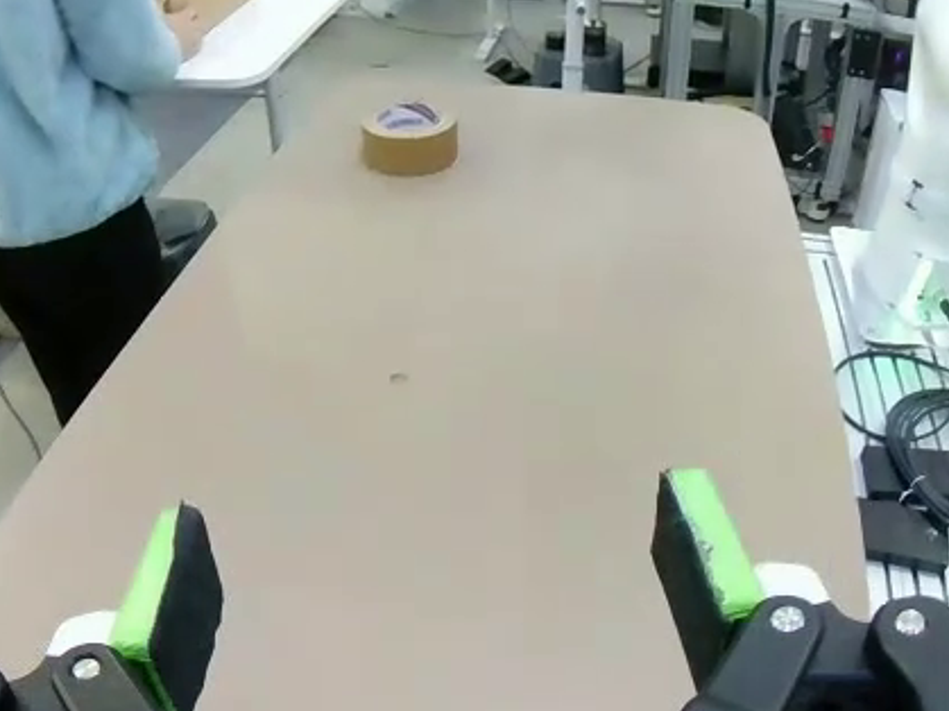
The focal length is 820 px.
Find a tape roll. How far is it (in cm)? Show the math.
Pixel: (411, 141)
Edge pixels: (363, 139), (458, 139)
Size in the image = 458 - 363 = 95 px
Actual size: about 10.8 cm
Distance from the camera = focal length * actual size / size in the image = 820 * 10.8 / 95 = 93.2 cm
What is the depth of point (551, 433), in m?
0.583
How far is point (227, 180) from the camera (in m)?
2.795
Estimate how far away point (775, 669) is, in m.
0.081
